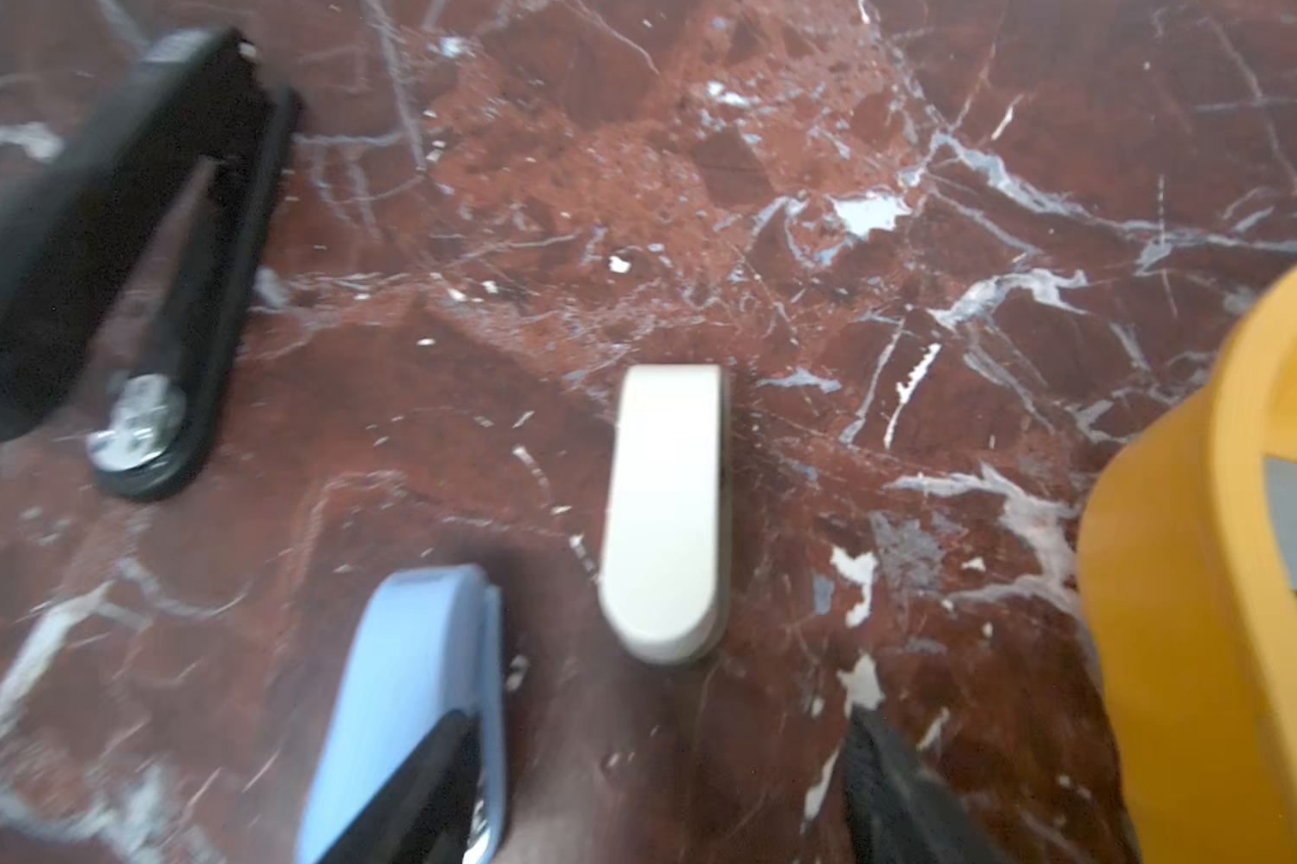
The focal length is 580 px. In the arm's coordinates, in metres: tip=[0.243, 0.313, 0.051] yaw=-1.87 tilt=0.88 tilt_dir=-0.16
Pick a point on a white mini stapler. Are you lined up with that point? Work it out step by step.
White mini stapler: pixel (667, 512)
Going straight down, the gripper lands at: (679, 717)
Offset right in the image: about 0.004 m
Offset up in the image: about 0.036 m
Image right, in the arm's axes = (cos(yaw), sin(yaw)) = (cos(-1.87), sin(-1.87)) = (-0.295, -0.956)
Image up, in the arm's axes = (-sin(yaw), cos(yaw)) = (0.956, -0.295)
Move = offset right * image right + offset up * image up = 0.004 * (-0.295, -0.956) + 0.036 * (0.956, -0.295) = (0.033, -0.014) m
Goal = tip + move = (0.243, 0.313) + (0.033, -0.014) = (0.276, 0.299) m
Distance to move = sqrt(0.033^2 + (-0.014)^2) = 0.036 m
Lined up (within 0.02 m)? 0.036 >= 0.02, so no
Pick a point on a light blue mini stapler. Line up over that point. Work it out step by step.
Light blue mini stapler: pixel (414, 690)
Going straight down, the gripper lands at: (679, 717)
Offset right in the image: about -0.049 m
Offset up in the image: about 0.006 m
Image right, in the arm's axes = (cos(yaw), sin(yaw)) = (cos(-1.87), sin(-1.87)) = (-0.295, -0.956)
Image up, in the arm's axes = (-sin(yaw), cos(yaw)) = (0.956, -0.295)
Move = offset right * image right + offset up * image up = -0.049 * (-0.295, -0.956) + 0.006 * (0.956, -0.295) = (0.020, 0.045) m
Goal = tip + move = (0.243, 0.313) + (0.020, 0.045) = (0.263, 0.358) m
Distance to move = sqrt(0.020^2 + 0.045^2) = 0.049 m
Already lined up (within 0.02 m)? 0.049 >= 0.02, so no
